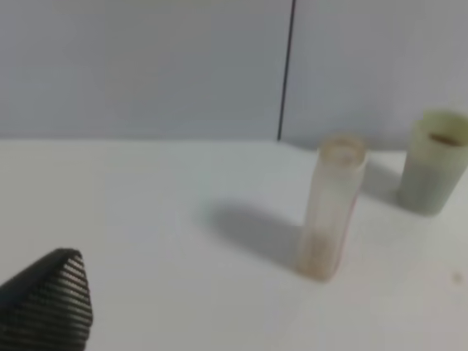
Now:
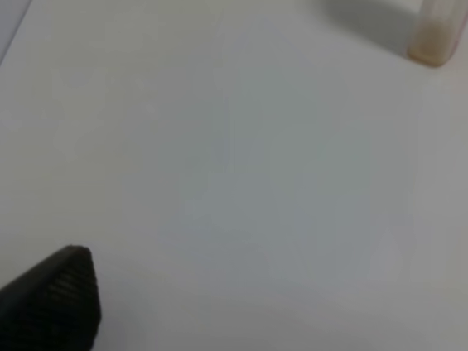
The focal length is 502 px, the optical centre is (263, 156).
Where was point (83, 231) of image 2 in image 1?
out of view
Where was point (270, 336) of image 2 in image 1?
out of view
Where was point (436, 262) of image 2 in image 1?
out of view
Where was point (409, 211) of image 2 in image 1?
out of view
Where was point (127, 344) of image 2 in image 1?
out of view
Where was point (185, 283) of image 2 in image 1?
out of view
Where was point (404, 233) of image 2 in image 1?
out of view
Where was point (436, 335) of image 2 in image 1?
out of view
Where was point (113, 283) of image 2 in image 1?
out of view
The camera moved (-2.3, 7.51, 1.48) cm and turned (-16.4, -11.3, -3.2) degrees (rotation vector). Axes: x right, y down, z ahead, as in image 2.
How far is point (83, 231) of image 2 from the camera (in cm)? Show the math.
In image 1: out of view, so can't triangulate
Estimated depth: about 30.6 cm
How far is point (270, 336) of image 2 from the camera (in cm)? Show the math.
In image 1: out of view, so can't triangulate
Estimated depth: about 26.6 cm
